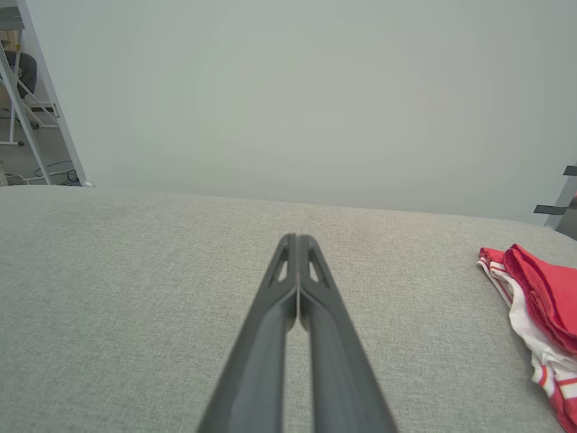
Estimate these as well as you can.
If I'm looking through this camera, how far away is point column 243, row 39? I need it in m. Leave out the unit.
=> 0.570
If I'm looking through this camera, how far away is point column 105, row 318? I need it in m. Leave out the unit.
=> 0.264
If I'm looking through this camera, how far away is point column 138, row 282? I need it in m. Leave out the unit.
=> 0.301
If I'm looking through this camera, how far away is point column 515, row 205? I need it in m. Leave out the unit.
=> 0.645
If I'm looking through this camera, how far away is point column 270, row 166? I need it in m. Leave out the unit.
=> 0.704
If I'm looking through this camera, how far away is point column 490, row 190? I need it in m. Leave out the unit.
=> 0.638
